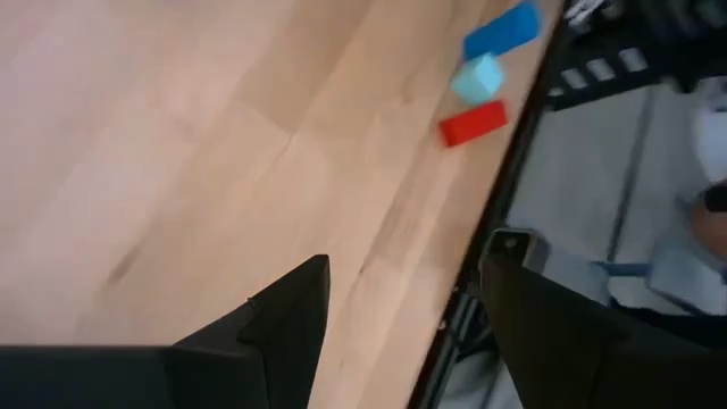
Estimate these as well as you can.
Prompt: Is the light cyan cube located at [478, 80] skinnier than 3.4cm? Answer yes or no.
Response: no

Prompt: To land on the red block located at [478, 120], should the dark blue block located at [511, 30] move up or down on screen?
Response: down

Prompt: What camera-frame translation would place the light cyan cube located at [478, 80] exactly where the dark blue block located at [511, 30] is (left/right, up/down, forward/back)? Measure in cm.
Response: right 2.3cm, up 3.7cm and back 2.1cm

